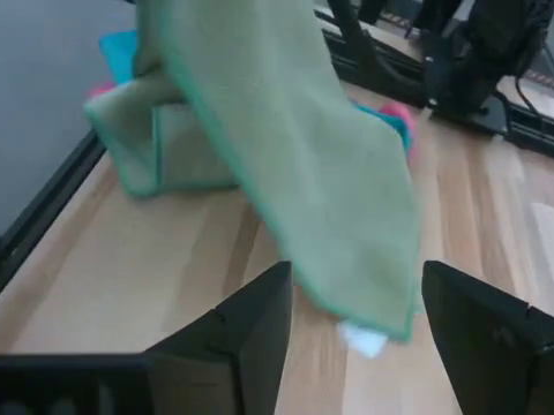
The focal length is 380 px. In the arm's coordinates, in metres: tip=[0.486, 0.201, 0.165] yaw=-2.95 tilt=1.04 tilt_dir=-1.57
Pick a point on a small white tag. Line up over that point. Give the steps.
Small white tag: at (364, 339)
Going straight down, the gripper lands at: (253, 395)
Gap right in the picture ≈ 0.081 m
Gap up in the picture ≈ 0.045 m
Picture right, in the arm's axes = (cos(yaw), sin(yaw)) = (cos(-2.95), sin(-2.95)) = (-0.982, -0.190)
Picture up, in the arm's axes = (-sin(yaw), cos(yaw)) = (0.190, -0.982)
Move = gap right * picture right + gap up * picture up = 0.081 * (-0.982, -0.190) + 0.045 * (0.190, -0.982) = (-0.071, -0.060) m
New position = tip + move = (0.486, 0.201) + (-0.071, -0.060) = (0.415, 0.141) m
Distance to move = sqrt((-0.071)^2 + (-0.060)^2) = 0.093 m
Lined up before the move (within 0.02 m)? 0.093 >= 0.02, so no
